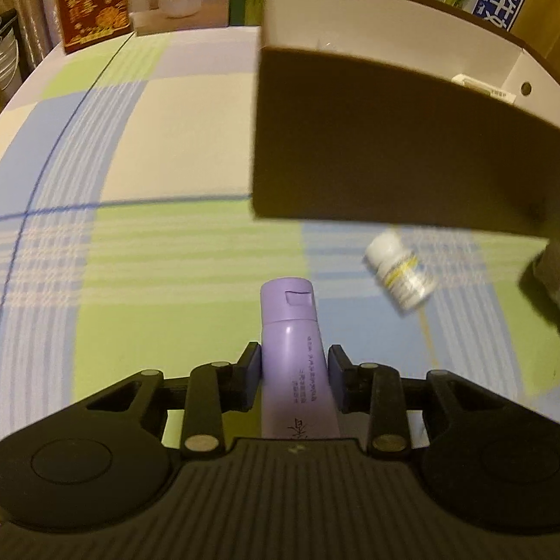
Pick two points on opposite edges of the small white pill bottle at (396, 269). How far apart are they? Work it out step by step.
Real size ~ 4.9 cm
Endpoints: (373, 238), (422, 302)
Size in pixels = sqrt((422 - 373)**2 + (302 - 238)**2) = 81 px
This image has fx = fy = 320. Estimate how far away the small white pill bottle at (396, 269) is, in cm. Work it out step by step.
Depth = focal length * real size / size in pixels = 320 * 4.9 / 81 = 19.4 cm
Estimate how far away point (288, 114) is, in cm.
13.8
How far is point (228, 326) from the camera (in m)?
0.178
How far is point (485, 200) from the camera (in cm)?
20.0
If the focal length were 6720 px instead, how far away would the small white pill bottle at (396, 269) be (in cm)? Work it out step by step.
Depth = focal length * real size / size in pixels = 6720 * 4.9 / 81 = 406.5 cm
